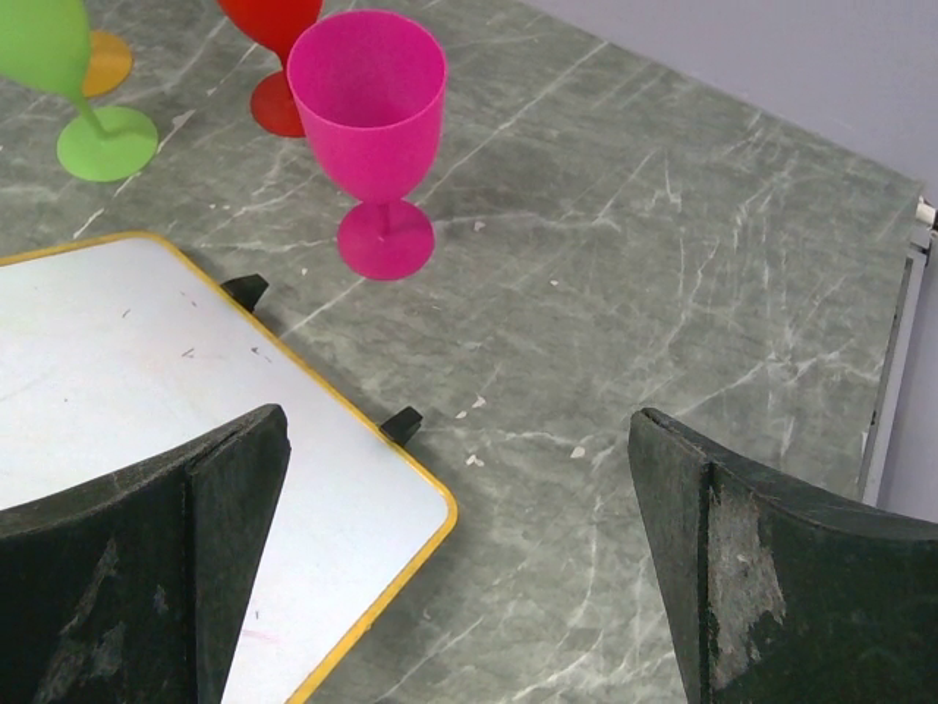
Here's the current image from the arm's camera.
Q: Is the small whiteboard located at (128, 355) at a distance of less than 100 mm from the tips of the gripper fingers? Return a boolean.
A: false
